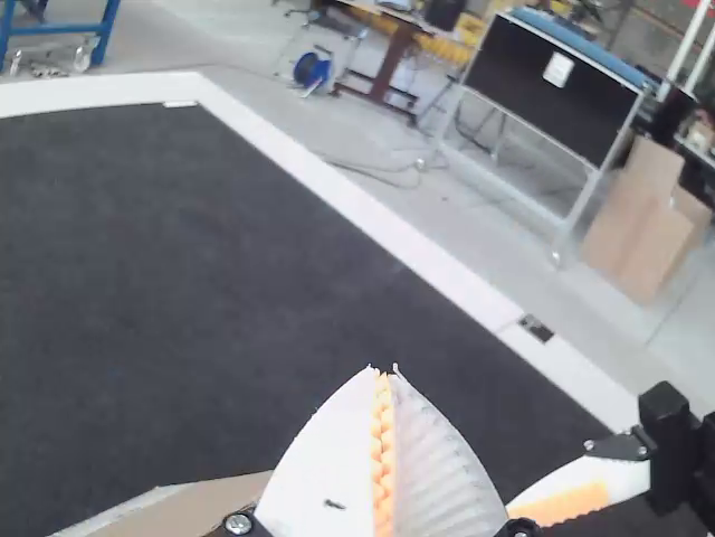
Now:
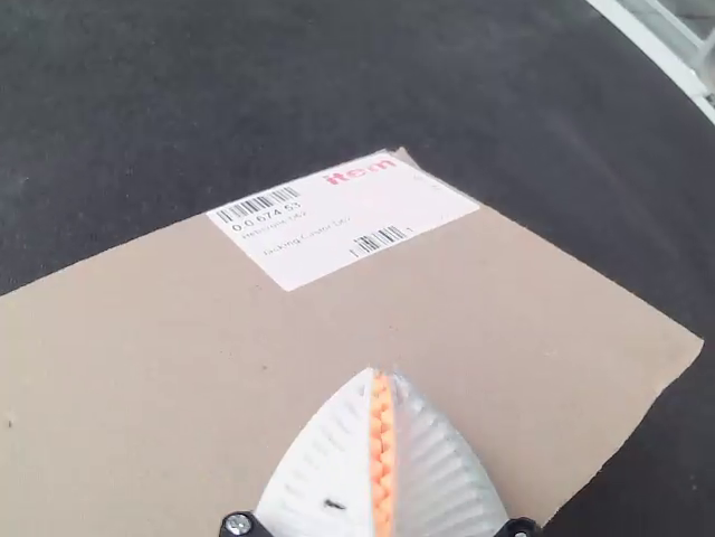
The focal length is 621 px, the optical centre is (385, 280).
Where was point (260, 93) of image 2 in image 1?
[94, 409]
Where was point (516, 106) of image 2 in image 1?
[303, 397]
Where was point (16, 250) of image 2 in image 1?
out of view
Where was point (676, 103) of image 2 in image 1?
[475, 348]
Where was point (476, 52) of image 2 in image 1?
[271, 346]
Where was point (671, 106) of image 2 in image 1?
[469, 353]
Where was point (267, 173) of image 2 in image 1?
[102, 479]
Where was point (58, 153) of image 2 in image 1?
out of view
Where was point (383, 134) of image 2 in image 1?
[187, 441]
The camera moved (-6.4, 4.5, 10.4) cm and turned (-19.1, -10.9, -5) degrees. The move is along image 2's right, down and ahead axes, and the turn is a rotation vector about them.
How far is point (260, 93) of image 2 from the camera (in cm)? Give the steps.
In image 1: (94, 409)
Lens distortion: too large to triangulate
Depth by eye ≈ 33.7 cm
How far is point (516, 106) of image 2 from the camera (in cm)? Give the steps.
In image 1: (303, 397)
Lens distortion: too large to triangulate
Depth by eye ≈ 41.5 cm
